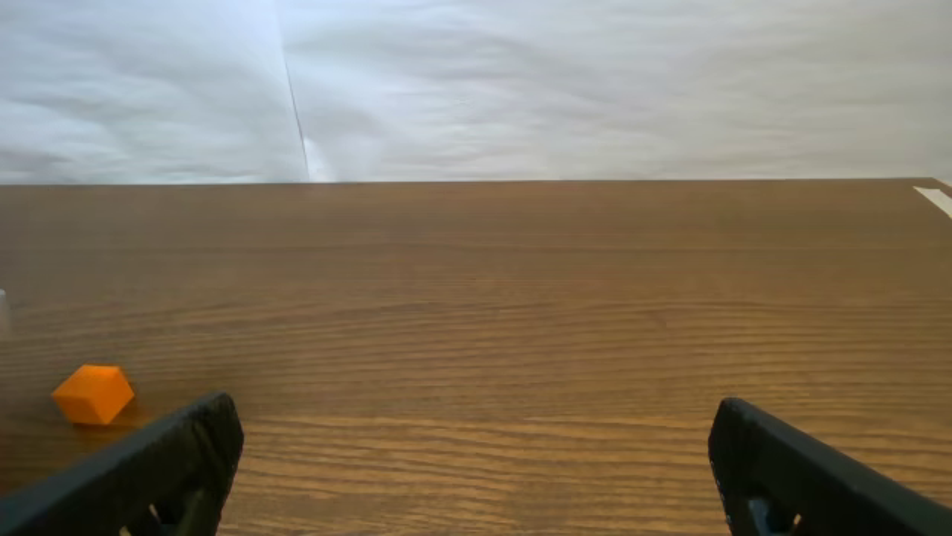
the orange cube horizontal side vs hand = Left
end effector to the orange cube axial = 0.156 meters
